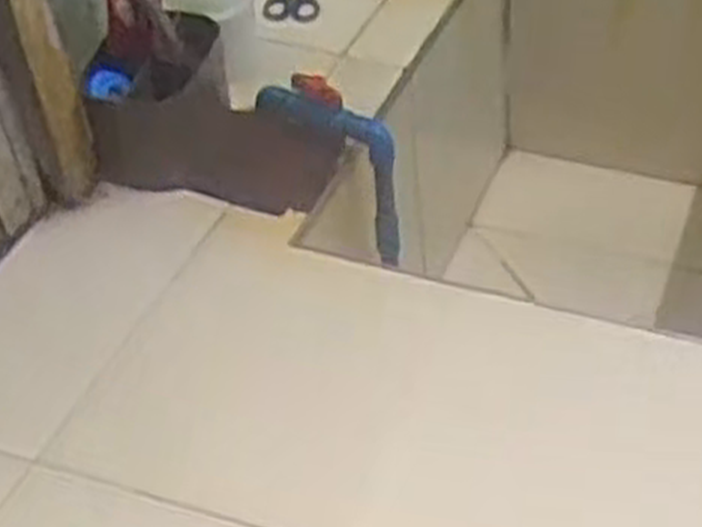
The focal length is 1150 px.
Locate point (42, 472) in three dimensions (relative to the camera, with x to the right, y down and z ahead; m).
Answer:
(-0.232, 0.159, 0.903)

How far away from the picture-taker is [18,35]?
1.039 metres

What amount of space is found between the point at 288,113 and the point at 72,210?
0.763 ft

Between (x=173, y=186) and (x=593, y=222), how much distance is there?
0.746m

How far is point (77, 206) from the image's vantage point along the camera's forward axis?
116.8 centimetres

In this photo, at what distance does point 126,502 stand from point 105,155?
1.323 feet

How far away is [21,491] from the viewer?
0.892 meters

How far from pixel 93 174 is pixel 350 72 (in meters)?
0.311

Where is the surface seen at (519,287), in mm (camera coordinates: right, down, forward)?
(242, 34, 1627)

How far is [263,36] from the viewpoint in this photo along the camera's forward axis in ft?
4.518

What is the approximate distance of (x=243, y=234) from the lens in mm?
1182

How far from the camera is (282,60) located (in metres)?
1.370

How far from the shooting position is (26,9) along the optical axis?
3.353 ft

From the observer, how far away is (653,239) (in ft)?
5.401

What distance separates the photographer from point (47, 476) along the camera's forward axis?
2.952ft

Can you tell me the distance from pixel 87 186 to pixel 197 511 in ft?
1.354

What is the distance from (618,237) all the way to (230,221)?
0.704 meters

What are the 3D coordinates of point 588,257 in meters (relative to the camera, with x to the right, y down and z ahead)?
(0.346, -0.009, 1.645)
